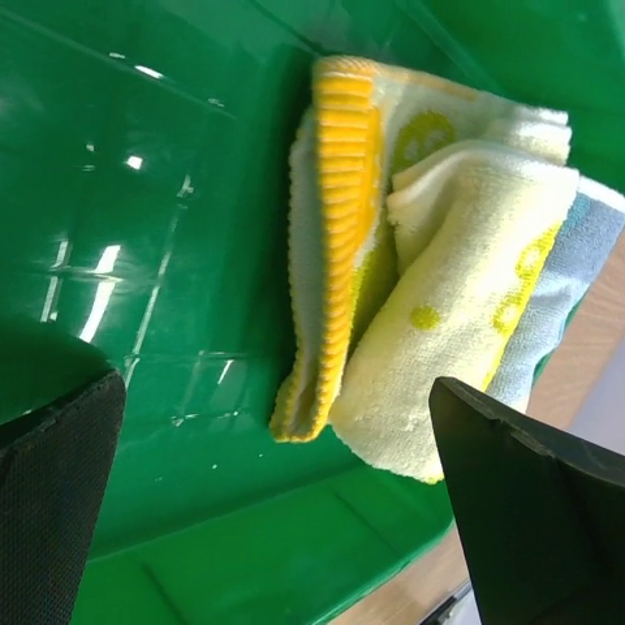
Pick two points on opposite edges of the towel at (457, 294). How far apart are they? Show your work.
Real size: about 12.2 cm
Edge pixels: (372, 465), (527, 155)
Size in pixels = sqrt((527 - 372)^2 + (465 - 155)^2) = 347 px
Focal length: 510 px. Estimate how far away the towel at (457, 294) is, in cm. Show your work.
Depth = focal length * real size / size in pixels = 510 * 12.2 / 347 = 17.9 cm
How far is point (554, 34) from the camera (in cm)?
15.1
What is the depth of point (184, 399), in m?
0.175
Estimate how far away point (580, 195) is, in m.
0.197
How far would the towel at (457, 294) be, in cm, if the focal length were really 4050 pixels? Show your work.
Depth = focal length * real size / size in pixels = 4050 * 12.2 / 347 = 142.4 cm
